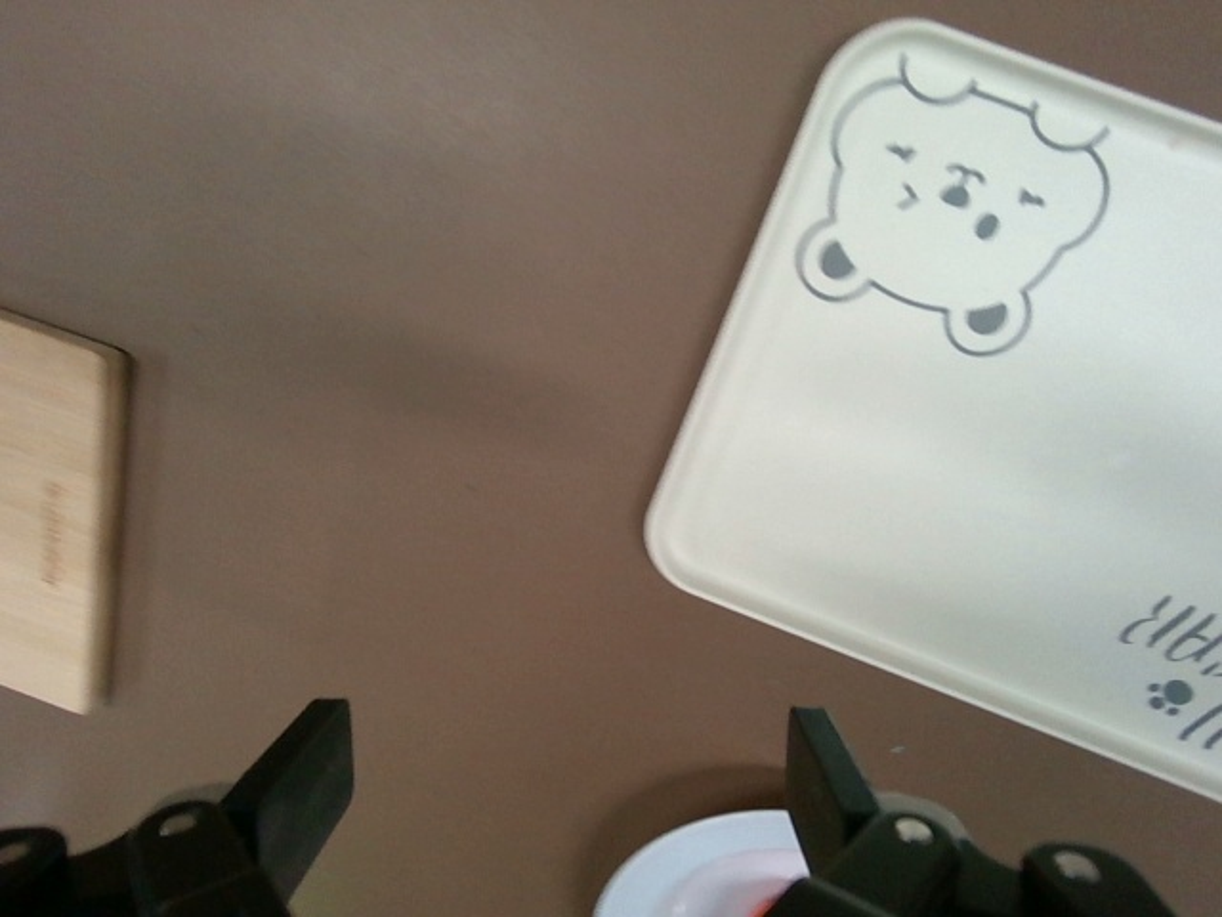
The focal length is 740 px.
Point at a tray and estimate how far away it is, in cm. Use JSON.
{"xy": [944, 469], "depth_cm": 34.4}
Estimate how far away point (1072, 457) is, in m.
0.333
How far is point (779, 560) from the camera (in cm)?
37.0
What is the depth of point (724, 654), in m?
0.393
